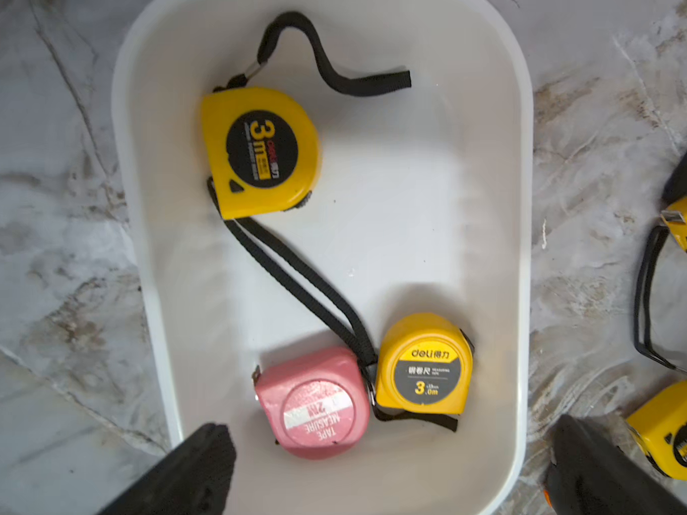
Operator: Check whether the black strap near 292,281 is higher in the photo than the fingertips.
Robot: Yes.
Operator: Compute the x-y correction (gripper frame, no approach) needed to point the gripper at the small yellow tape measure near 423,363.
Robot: 1.7 cm right, 5.6 cm down.
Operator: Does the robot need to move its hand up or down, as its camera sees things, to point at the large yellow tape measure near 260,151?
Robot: Up.
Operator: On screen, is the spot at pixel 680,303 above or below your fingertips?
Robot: Above.
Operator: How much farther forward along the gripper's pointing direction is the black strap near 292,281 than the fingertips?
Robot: Approx. 11.1 cm.
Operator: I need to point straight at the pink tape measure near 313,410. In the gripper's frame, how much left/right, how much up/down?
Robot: 4.7 cm left, 8.2 cm down.
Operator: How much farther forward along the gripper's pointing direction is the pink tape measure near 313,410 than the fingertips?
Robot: Approx. 7.5 cm.
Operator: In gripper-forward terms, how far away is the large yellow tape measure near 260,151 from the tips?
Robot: Approx. 10.6 cm.
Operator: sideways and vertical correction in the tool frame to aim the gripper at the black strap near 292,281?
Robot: 6.1 cm left, 2.2 cm down.
